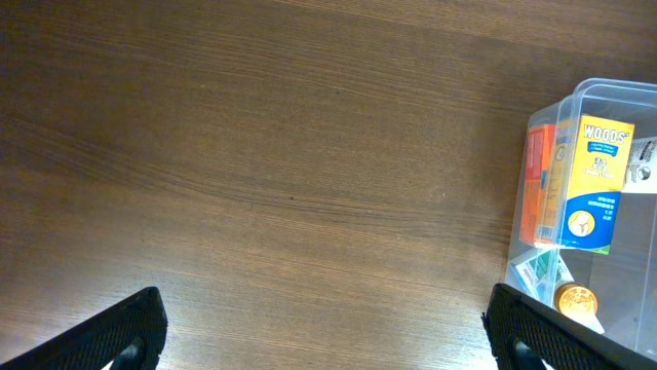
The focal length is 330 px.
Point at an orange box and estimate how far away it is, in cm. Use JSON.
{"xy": [541, 133], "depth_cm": 41.1}
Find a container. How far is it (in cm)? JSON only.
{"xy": [617, 273], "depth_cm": 44.0}
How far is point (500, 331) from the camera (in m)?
0.09
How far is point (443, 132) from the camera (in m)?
0.45
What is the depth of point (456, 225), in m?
0.45
